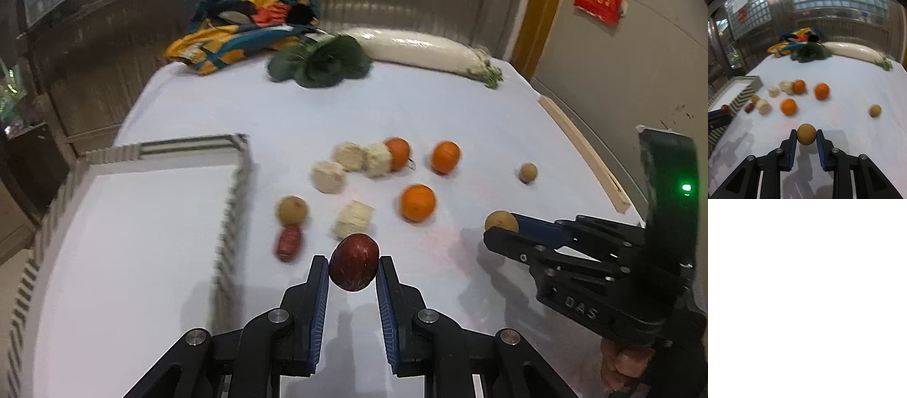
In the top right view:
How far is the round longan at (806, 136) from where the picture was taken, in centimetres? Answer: Around 10.4 centimetres.
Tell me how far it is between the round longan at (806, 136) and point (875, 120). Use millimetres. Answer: Approximately 138 millimetres.
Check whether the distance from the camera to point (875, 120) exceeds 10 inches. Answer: nope
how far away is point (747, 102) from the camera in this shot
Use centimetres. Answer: I'd estimate 23.1 centimetres.
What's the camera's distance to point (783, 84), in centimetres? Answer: Its depth is about 21.1 centimetres.
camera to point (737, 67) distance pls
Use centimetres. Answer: The depth is 131.9 centimetres.
